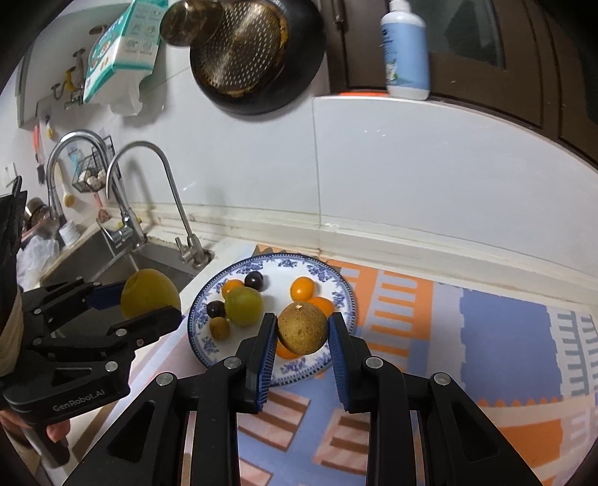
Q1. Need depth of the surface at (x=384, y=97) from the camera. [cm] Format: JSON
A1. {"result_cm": 22.5}

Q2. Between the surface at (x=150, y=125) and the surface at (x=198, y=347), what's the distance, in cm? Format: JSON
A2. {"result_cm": 48.6}

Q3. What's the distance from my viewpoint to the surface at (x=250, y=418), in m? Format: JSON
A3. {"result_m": 0.183}

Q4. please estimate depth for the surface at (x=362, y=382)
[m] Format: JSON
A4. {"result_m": 0.068}

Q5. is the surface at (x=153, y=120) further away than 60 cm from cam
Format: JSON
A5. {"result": false}

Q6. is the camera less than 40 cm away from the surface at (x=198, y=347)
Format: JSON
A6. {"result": true}

